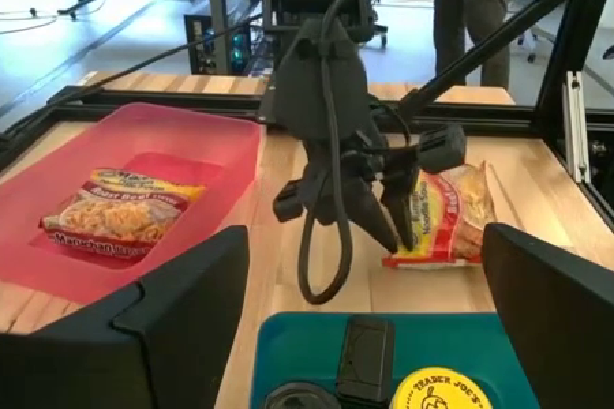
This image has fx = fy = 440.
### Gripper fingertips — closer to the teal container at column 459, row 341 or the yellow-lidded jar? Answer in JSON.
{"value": "yellow-lidded jar"}

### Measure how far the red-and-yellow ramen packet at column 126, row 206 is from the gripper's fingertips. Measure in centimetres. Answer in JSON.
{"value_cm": 36.2}

